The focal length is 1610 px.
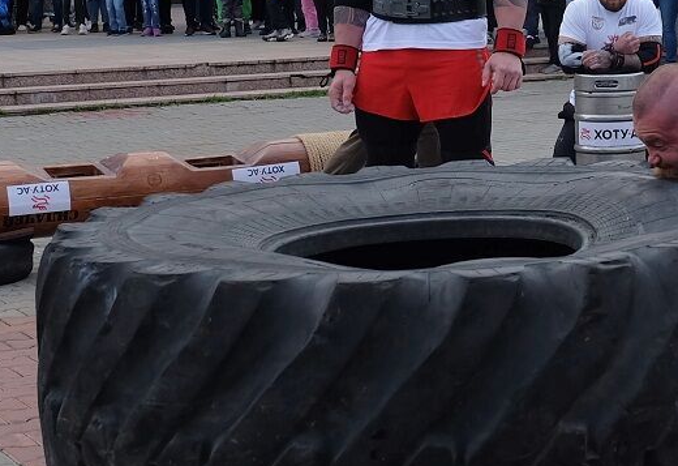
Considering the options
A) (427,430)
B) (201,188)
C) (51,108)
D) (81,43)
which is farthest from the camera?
(81,43)

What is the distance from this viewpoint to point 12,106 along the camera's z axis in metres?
15.8

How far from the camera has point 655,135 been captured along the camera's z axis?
4195 mm

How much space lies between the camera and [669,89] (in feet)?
13.6

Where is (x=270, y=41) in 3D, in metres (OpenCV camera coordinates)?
(-0.88, -2.47, 20.68)

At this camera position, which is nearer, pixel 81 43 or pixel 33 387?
pixel 33 387

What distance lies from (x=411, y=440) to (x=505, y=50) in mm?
3093

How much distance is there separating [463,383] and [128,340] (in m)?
0.74

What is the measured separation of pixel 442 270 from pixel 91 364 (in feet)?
2.68

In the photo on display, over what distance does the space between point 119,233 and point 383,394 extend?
1.09 meters

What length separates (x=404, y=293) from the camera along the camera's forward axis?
3270 millimetres

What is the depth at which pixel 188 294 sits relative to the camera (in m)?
3.41

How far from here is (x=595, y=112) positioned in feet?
27.3

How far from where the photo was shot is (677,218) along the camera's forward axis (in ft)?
12.9

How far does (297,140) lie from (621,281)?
192 inches

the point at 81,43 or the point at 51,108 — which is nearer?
the point at 51,108

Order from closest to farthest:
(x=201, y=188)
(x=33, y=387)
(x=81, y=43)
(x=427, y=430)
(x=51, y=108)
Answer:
1. (x=427, y=430)
2. (x=33, y=387)
3. (x=201, y=188)
4. (x=51, y=108)
5. (x=81, y=43)

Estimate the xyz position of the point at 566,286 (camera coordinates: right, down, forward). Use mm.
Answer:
(468, 110, 3298)

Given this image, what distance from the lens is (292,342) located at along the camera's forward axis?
3.30 m

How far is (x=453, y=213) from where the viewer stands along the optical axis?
453 cm

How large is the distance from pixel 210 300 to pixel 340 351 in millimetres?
309

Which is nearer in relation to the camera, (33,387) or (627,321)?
(627,321)

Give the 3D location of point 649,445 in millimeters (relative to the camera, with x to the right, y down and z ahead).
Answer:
(647, 442, 3347)
